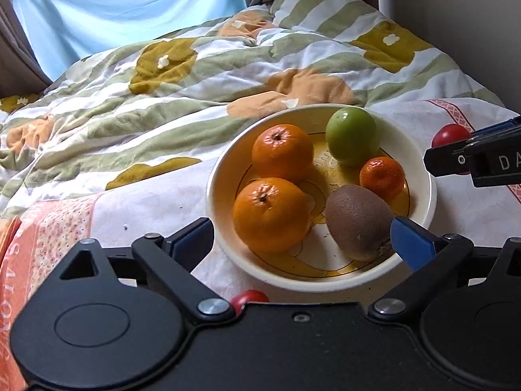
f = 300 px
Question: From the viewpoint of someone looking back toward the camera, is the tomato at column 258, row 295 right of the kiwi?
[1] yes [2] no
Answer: 1

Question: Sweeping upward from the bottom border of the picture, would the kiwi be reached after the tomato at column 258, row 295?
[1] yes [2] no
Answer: 1

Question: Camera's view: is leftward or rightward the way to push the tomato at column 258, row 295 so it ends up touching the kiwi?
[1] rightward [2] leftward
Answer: 1

